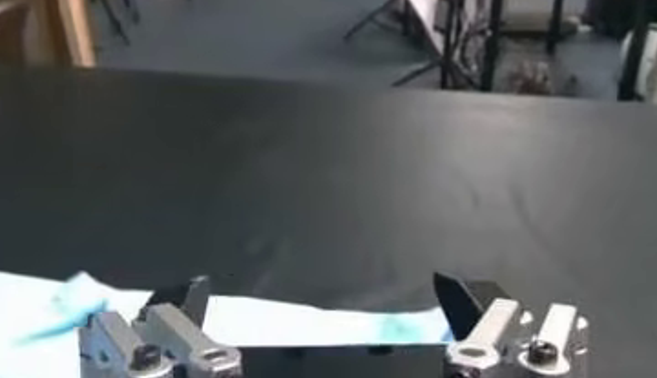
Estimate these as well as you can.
<question>Do you think pixel <252, 101> or pixel <537, 17> is closer to the camera?</question>
<answer>pixel <252, 101></answer>
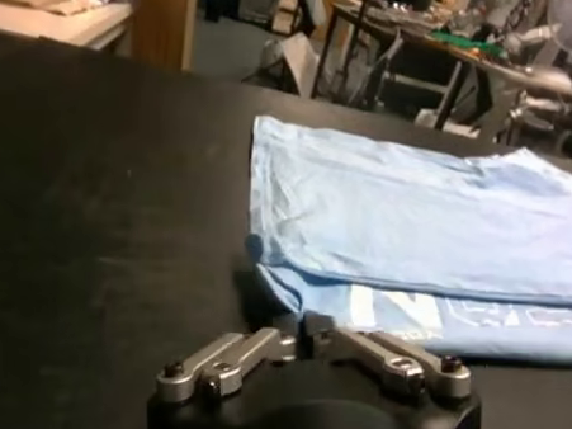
<question>Do you think pixel <109, 32> or pixel <6, 199> is closer to the camera?</question>
<answer>pixel <6, 199></answer>
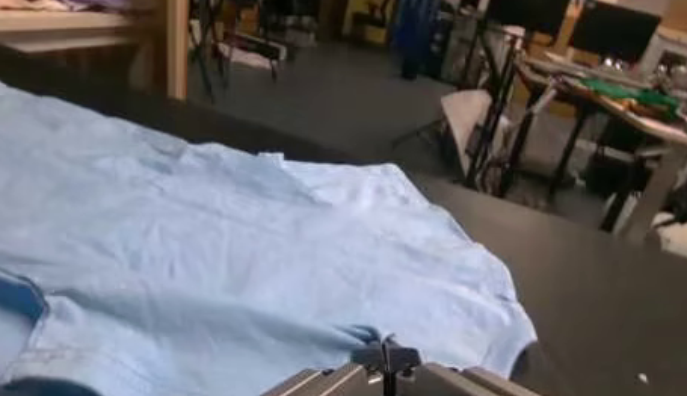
<question>Do you think pixel <163, 100> or pixel <361, 76> is closer to the camera?</question>
<answer>pixel <163, 100></answer>
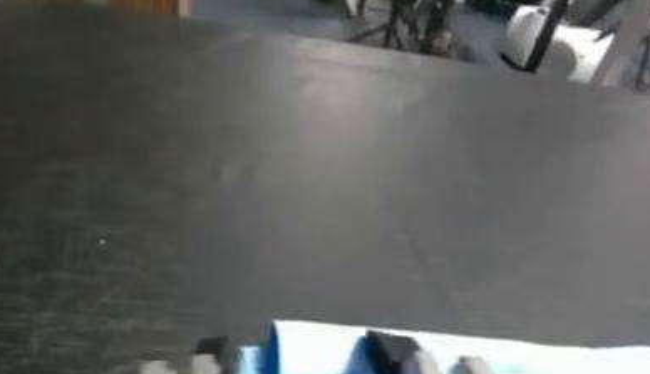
<question>Do you think pixel <218, 59> or pixel <277, 218> is closer to the camera?</question>
<answer>pixel <277, 218></answer>
